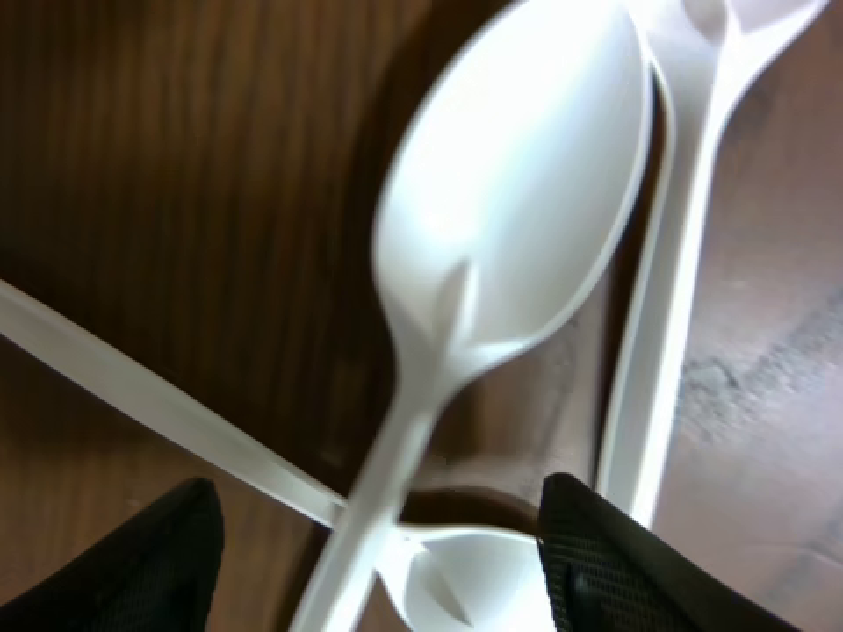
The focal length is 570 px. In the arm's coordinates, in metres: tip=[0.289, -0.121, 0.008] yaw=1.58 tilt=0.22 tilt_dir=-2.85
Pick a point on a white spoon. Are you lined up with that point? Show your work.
White spoon: at (717, 41)
Where the gripper would land: (376, 461)
Offset right in the picture ≈ 0.055 m
Offset up in the picture ≈ 0.078 m
Picture right, in the arm's axes = (cos(yaw), sin(yaw)) = (cos(1.58), sin(1.58)) = (-0.009, 1.000)
Picture up, in the arm's axes = (-sin(yaw), cos(yaw)) = (-1.000, -0.009)
Move = offset right × picture right + offset up × picture up = 0.055 × (-0.009, 1.000) + 0.078 × (-1.000, -0.009) = (-0.078, 0.054) m
Goal = tip + move = (0.289, -0.121) + (-0.078, 0.054) = (0.211, -0.067) m
Length of the move = √((-0.078)² + 0.054²) = 0.095 m
Lined up (within 0.02 m)? 0.095 ≥ 0.02, so no
